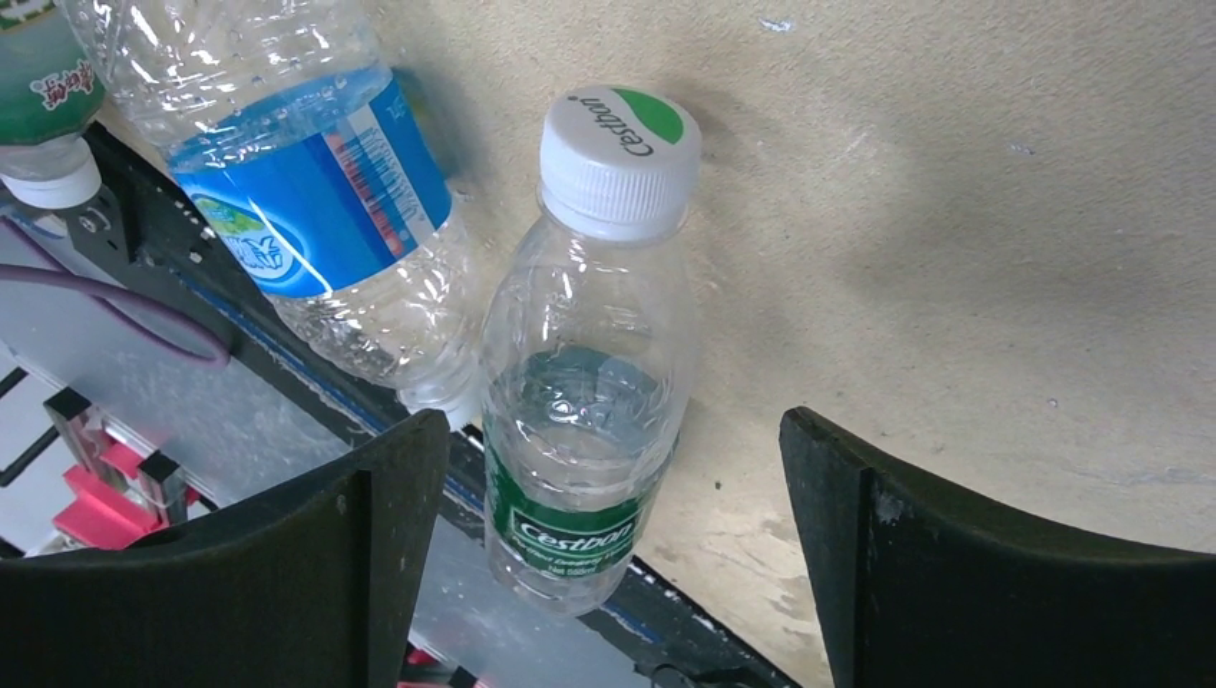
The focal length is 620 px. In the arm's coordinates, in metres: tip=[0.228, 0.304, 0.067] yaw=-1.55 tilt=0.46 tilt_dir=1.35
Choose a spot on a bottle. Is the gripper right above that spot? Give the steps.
Bottle: pixel (588, 350)
Going straight down, the gripper lands at: (651, 355)
Error right in the image ~ -0.013 m
Error up in the image ~ 0.007 m
Image right, in the arm's axes = (cos(yaw), sin(yaw)) = (cos(-1.55), sin(-1.55)) = (0.021, -1.000)
Image up, in the arm's axes = (-sin(yaw), cos(yaw)) = (1.000, 0.021)
Move = error right * image right + error up * image up = -0.013 * (0.021, -1.000) + 0.007 * (1.000, 0.021) = (0.007, 0.013) m
Goal = tip + move = (0.228, 0.304) + (0.007, 0.013) = (0.235, 0.317) m
Length of the move = sqrt(0.007**2 + 0.013**2) = 0.015 m
Lined up (within 0.02 m)? 0.015 < 0.02, so yes
